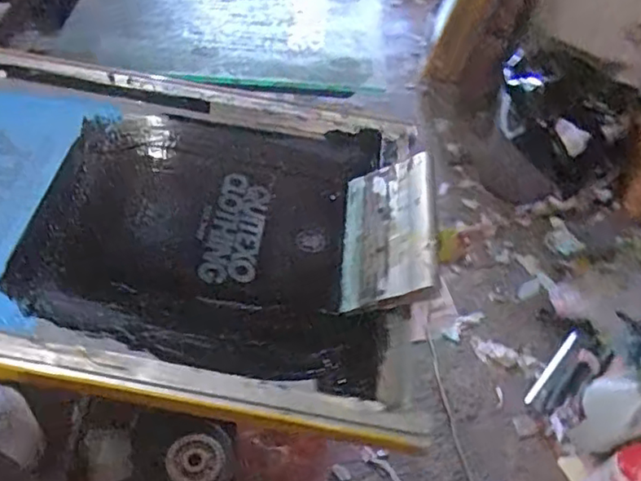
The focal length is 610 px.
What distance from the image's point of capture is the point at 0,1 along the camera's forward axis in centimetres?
115.1

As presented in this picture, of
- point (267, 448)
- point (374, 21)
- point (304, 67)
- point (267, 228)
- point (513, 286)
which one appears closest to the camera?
point (267, 228)

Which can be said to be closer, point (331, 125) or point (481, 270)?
point (331, 125)

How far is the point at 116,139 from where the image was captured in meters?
0.874

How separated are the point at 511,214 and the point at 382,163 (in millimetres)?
1341

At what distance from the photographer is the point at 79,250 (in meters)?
0.720

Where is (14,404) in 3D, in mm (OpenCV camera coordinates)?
(-681, 364, 1269)

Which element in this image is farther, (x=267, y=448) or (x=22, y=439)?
(x=22, y=439)

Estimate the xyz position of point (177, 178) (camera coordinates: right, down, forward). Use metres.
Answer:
(-0.199, -0.086, 0.832)

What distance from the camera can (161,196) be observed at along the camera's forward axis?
0.802 m

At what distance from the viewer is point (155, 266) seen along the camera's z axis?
0.725 metres

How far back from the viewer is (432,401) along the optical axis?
1656 mm

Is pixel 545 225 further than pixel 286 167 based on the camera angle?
Yes

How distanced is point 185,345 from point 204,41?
2.252 feet

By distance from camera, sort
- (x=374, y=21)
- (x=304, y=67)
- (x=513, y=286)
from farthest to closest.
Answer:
(x=513, y=286) > (x=374, y=21) > (x=304, y=67)

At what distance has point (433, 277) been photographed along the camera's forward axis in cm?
69.8

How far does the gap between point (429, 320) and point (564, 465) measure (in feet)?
1.616

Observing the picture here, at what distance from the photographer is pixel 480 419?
1631 mm

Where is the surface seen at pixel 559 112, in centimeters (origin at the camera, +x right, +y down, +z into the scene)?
(68.5, -37.1, 189.7)

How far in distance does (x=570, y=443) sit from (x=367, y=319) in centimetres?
109.6

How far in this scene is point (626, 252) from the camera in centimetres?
206.8

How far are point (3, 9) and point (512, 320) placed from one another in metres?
1.539

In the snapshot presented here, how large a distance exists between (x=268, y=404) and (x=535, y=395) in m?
1.246
